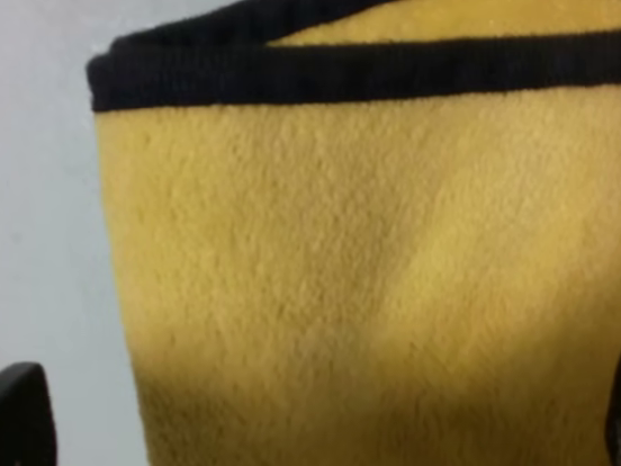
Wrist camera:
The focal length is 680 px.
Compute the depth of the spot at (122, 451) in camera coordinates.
Roughly 7.8 inches from the viewpoint.
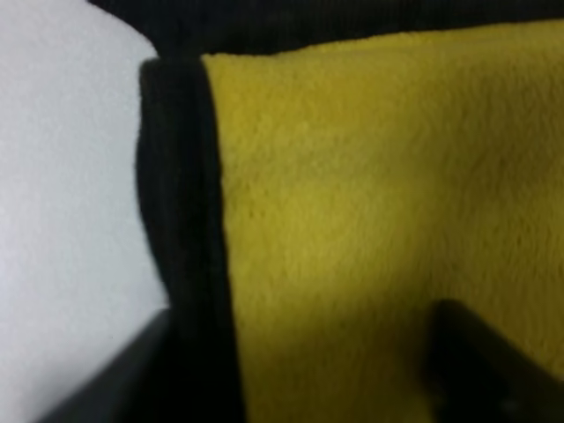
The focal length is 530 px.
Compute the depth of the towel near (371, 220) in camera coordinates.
Roughly 4.3 inches from the viewpoint.
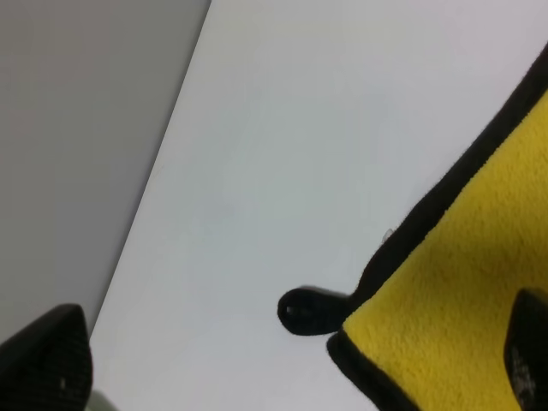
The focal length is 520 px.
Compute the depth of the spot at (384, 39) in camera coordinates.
Roughly 10.0 inches from the viewpoint.
